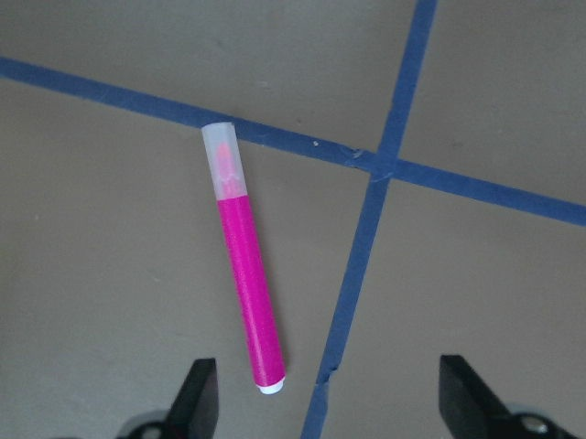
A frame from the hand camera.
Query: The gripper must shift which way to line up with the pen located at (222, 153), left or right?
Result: Left
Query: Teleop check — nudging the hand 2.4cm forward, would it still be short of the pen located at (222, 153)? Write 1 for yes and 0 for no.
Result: 1
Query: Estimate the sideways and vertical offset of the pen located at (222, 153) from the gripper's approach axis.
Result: Left by 4.6cm; up by 8.4cm
